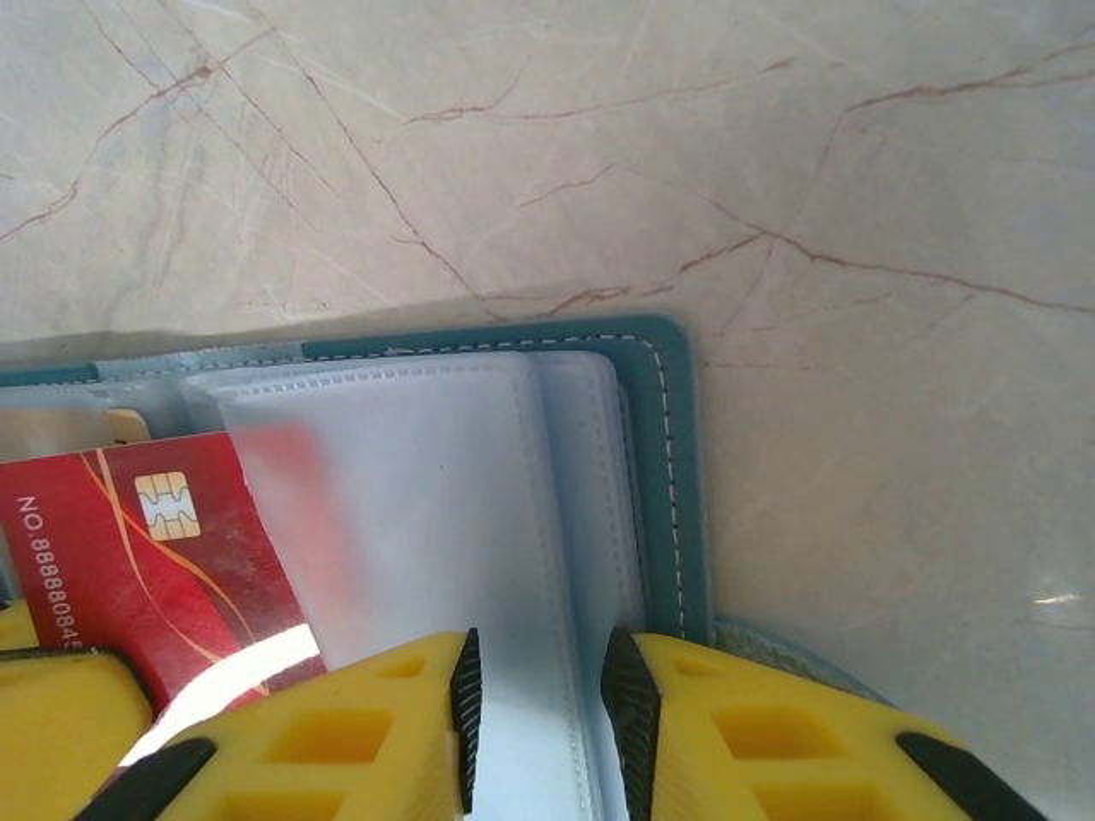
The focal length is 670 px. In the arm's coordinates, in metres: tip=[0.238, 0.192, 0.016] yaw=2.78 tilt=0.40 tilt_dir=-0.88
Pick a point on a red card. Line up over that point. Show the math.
Red card: pixel (154, 548)
Going straight down, the gripper lands at: (554, 658)
Gap right in the image ≈ -0.065 m
Gap up in the image ≈ 0.010 m
Image right, in the arm's axes = (cos(yaw), sin(yaw)) = (cos(2.78), sin(2.78)) = (-0.935, 0.354)
Image up, in the arm's axes = (-sin(yaw), cos(yaw)) = (-0.354, -0.935)
Move = gap right · image right + gap up · image up = -0.065 · (-0.935, 0.354) + 0.010 · (-0.354, -0.935) = (0.057, -0.032) m
New position = tip + move = (0.238, 0.192) + (0.057, -0.032) = (0.295, 0.160) m
Distance to move = √(0.057² + (-0.032)²) = 0.065 m
Lined up already (within 0.02 m)? 0.065 ≥ 0.02, so no
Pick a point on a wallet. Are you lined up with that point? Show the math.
Wallet: pixel (671, 460)
Going straight down, the gripper lands at: (554, 658)
Gap right in the image ≈ 0.015 m
Gap up in the image ≈ 0.029 m
Image right, in the arm's axes = (cos(yaw), sin(yaw)) = (cos(2.78), sin(2.78)) = (-0.935, 0.354)
Image up, in the arm's axes = (-sin(yaw), cos(yaw)) = (-0.354, -0.935)
Move = gap right · image right + gap up · image up = 0.015 · (-0.935, 0.354) + 0.029 · (-0.354, -0.935) = (-0.024, -0.022) m
New position = tip + move = (0.238, 0.192) + (-0.024, -0.022) = (0.214, 0.170) m
Distance to move = √((-0.024)² + (-0.022)²) = 0.033 m
Lined up (within 0.02 m)? 0.033 ≥ 0.02, so no
